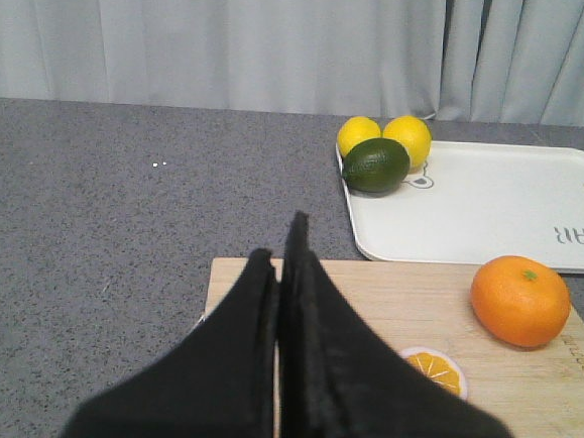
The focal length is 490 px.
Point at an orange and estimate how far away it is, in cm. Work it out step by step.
Pixel: (519, 296)
Opposite edges: (504, 341), (534, 261)
Size in the image = sqrt((534 - 504)^2 + (341 - 261)^2) = 85 px
Real size ≈ 7.0 cm
Distance from the camera = focal length * real size / size in the image = 490 * 7.0 / 85 = 40.4 cm
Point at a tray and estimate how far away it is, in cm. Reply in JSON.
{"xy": [481, 201], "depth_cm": 61.0}
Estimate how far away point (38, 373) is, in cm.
37.3
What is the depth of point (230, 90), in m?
0.77
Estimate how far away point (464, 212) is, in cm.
58.9
